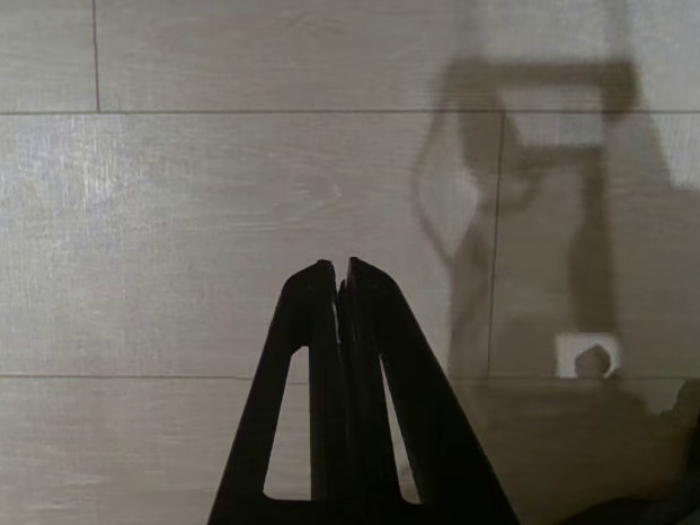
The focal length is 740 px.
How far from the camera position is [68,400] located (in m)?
0.545

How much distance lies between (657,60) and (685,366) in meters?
0.225

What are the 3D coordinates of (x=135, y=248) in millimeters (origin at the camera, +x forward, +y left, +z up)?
(534, 158, 11)

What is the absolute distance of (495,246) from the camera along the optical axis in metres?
0.555

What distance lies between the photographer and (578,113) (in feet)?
1.792

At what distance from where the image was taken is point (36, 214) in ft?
1.723

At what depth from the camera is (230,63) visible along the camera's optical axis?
523 mm

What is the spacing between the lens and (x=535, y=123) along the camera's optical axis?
1.788 ft

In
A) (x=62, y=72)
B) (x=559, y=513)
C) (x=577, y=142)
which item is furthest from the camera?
(x=559, y=513)

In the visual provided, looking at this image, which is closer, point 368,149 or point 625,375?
point 368,149

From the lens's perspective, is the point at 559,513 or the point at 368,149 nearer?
the point at 368,149

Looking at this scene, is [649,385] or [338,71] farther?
[649,385]

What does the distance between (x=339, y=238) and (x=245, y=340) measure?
10.4 cm

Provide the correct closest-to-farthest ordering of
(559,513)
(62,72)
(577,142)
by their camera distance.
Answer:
(62,72) < (577,142) < (559,513)

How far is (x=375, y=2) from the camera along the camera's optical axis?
525 mm

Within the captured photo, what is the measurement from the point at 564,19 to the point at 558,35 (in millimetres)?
11

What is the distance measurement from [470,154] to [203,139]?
0.629 feet

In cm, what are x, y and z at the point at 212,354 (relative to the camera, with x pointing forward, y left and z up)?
(54.9, 10.4, -6.9)

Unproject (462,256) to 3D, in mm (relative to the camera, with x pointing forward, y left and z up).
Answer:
(554, -82, 4)

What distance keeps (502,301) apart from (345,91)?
19.2 centimetres

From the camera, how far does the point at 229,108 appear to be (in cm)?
52.7

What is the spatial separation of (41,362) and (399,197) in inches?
11.70

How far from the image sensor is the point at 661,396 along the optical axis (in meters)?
0.580
